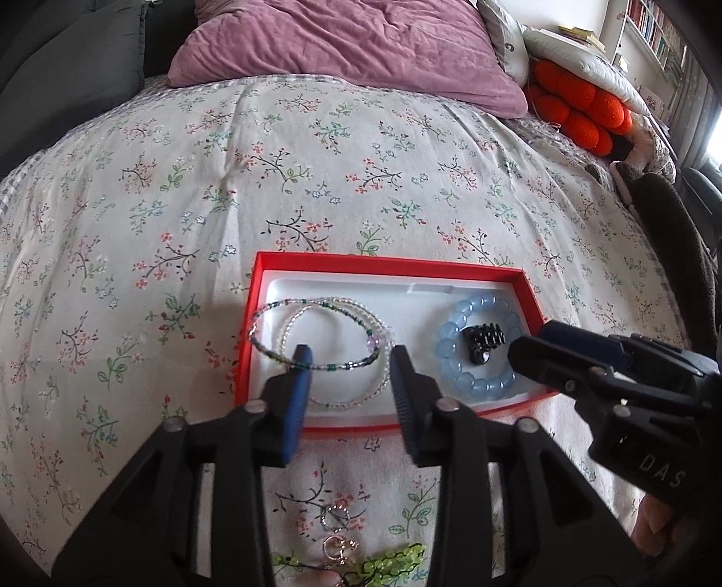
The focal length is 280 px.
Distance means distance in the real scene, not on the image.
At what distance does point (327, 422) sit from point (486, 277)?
13.6cm

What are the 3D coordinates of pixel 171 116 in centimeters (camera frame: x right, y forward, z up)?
(-23.3, 25.8, 21.9)

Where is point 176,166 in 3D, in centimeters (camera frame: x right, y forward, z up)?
(-18.3, 23.3, 12.5)

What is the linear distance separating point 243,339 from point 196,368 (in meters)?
0.064

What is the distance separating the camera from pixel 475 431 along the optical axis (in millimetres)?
63

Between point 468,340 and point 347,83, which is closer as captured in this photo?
point 468,340

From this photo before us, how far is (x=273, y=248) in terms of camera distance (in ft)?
0.683

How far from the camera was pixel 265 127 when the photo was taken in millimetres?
260

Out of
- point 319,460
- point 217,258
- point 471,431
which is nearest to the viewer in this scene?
point 471,431

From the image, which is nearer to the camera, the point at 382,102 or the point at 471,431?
the point at 471,431

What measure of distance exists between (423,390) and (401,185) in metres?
0.230

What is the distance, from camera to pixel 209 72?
1.160 feet

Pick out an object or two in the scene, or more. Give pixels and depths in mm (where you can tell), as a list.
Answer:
- green bead strand [392,560]
- orange bobbled cushion [578,104]
- clear bead bracelet [384,361]
- multicolour seed-bead bracelet [266,350]
- floral bedspread [189,190]: 230 mm
- mauve pillow [342,40]

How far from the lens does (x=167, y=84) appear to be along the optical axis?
385 millimetres

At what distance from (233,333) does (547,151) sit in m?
0.633

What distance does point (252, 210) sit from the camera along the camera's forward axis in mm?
222

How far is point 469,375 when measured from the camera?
0.445 feet

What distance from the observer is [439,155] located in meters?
0.303
